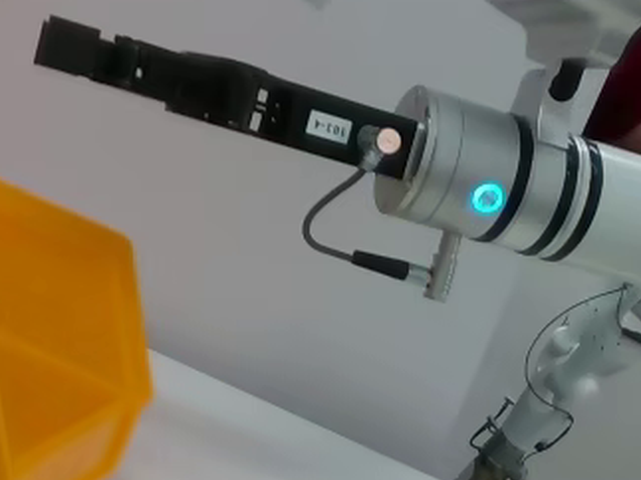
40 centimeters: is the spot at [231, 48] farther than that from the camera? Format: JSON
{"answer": true}
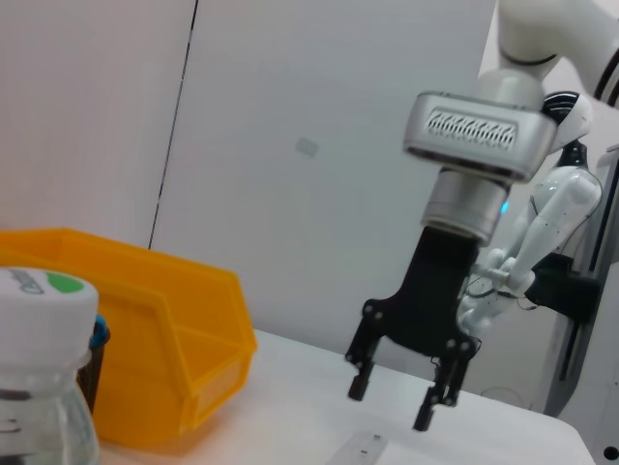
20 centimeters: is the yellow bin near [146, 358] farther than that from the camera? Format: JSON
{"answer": true}
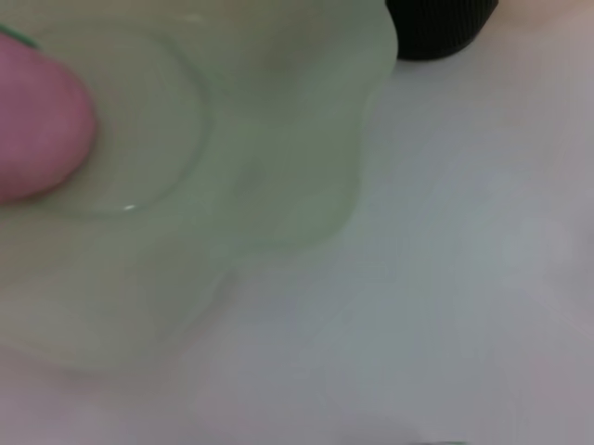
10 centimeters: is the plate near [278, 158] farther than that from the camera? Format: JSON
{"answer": true}
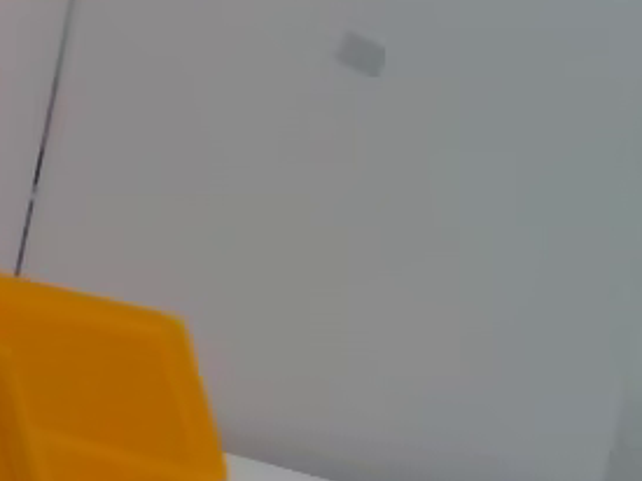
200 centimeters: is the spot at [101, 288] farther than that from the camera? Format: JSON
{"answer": false}
